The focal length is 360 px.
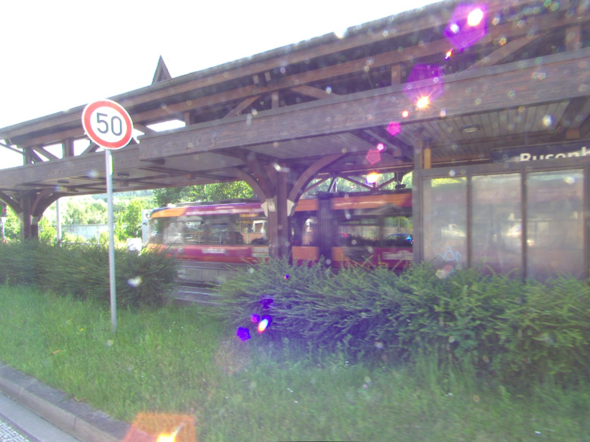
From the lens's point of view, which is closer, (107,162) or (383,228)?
(107,162)

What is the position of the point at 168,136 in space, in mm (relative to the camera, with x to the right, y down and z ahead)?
(-1997, -1290, 5914)

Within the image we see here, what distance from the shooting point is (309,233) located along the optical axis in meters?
16.4

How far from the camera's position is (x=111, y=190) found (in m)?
12.2

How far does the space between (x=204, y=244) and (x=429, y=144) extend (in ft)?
53.7

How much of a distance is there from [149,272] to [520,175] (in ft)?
18.3

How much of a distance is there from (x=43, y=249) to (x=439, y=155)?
842 cm

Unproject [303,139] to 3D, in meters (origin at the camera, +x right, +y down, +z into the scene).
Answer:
(0.13, -1.09, 5.04)

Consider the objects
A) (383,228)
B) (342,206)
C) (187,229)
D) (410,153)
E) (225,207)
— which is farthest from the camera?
(187,229)

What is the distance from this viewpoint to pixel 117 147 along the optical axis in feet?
15.7

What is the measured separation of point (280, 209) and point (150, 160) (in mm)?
2515

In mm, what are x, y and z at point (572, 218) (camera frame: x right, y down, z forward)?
(3040, -21, 3785)

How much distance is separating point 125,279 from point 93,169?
2.97 meters

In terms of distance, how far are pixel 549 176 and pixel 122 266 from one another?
244 inches

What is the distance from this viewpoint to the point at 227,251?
19.0m

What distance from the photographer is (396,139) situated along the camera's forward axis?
526 cm

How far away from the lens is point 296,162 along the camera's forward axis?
7.59 metres

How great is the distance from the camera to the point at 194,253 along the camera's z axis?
66.8ft

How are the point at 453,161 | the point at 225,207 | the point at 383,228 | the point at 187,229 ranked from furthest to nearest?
1. the point at 187,229
2. the point at 225,207
3. the point at 383,228
4. the point at 453,161

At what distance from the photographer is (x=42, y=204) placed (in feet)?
40.8

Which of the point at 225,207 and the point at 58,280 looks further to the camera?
the point at 225,207

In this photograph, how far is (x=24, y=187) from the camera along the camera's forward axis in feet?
38.0

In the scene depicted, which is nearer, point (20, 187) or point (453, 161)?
point (453, 161)
